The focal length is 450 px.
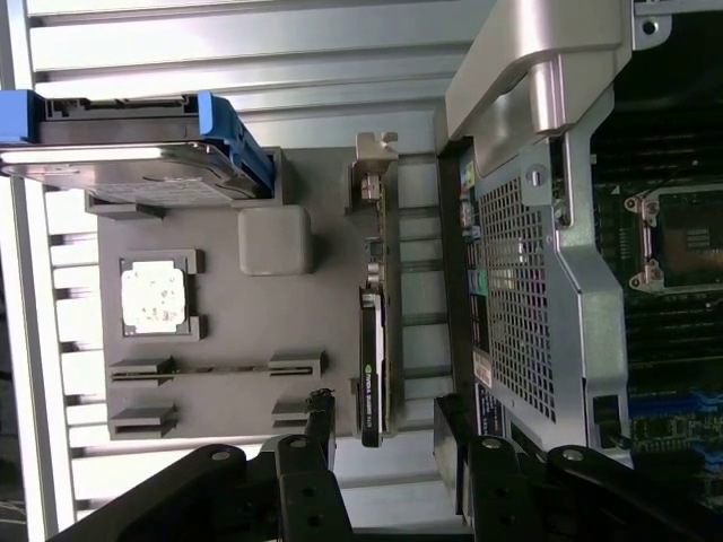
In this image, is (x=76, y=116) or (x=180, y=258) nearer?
(x=76, y=116)

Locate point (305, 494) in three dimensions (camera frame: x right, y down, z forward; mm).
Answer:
(-10, 40, 82)

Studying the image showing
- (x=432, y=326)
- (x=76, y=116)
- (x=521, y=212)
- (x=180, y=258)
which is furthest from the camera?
(x=432, y=326)

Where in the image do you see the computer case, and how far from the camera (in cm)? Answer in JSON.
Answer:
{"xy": [520, 294], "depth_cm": 22.2}

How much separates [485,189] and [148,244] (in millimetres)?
237

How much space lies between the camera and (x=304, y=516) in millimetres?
75

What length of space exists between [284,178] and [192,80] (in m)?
0.116

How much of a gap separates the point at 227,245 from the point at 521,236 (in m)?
0.206

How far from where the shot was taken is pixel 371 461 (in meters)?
0.334

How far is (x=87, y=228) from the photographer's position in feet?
1.074

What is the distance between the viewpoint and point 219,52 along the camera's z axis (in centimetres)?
32.5

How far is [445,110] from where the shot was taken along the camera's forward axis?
278mm

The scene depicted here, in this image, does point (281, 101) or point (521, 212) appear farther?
point (281, 101)

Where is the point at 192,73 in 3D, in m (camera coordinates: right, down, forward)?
(-0.124, -0.150, 0.326)

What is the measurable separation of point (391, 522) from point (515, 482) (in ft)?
0.946

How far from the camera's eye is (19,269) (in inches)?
12.84

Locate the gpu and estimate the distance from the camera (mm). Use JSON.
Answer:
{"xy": [373, 360], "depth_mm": 251}

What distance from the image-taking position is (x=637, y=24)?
0.163m

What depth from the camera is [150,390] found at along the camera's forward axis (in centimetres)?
32.4
